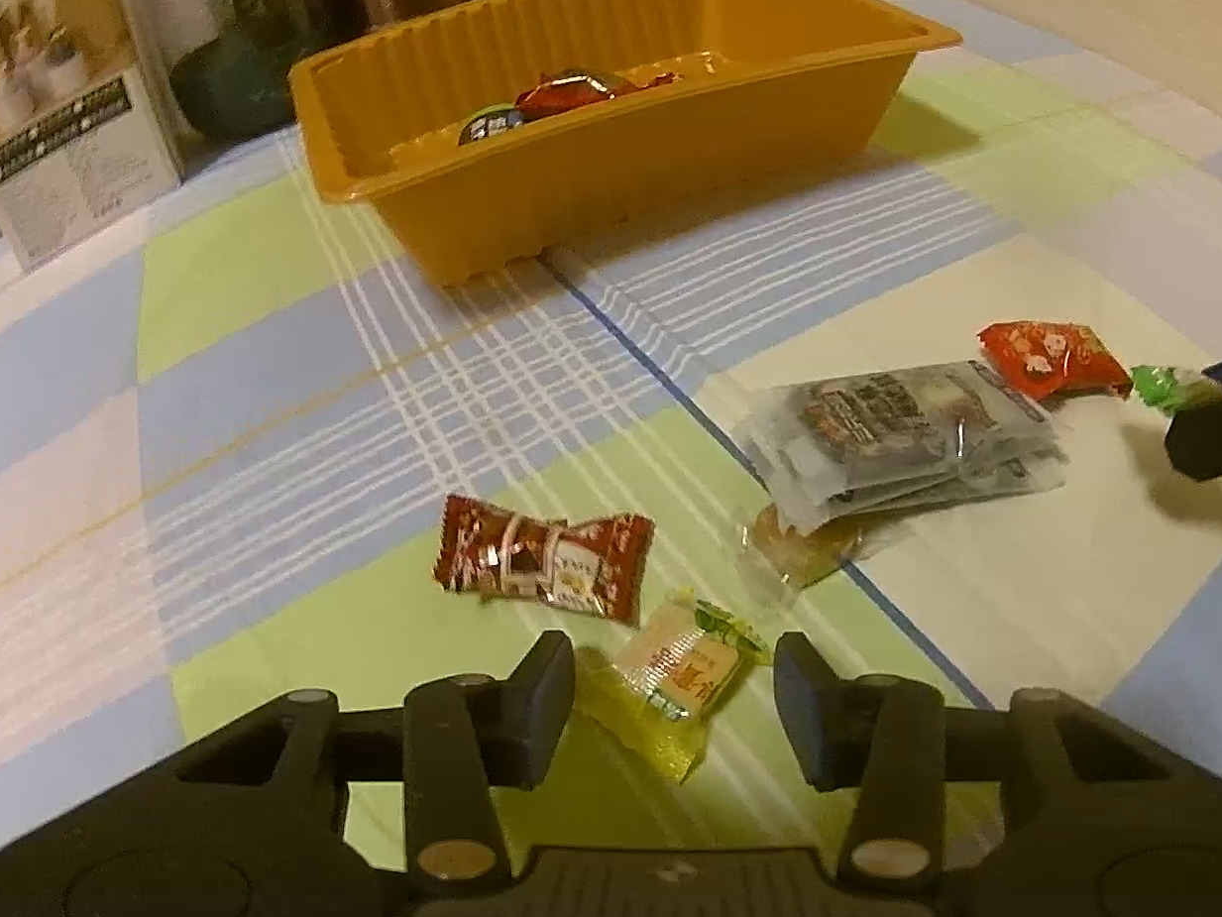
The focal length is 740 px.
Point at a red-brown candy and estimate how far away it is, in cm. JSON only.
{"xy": [546, 560], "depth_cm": 18.3}
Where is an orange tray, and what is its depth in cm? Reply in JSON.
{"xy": [655, 169], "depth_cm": 26.7}
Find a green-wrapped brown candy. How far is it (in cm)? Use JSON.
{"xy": [1156, 384], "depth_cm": 16.1}
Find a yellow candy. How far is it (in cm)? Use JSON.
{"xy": [680, 679], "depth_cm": 16.1}
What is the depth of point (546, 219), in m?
0.264
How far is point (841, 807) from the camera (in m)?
0.146
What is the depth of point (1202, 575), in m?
0.170
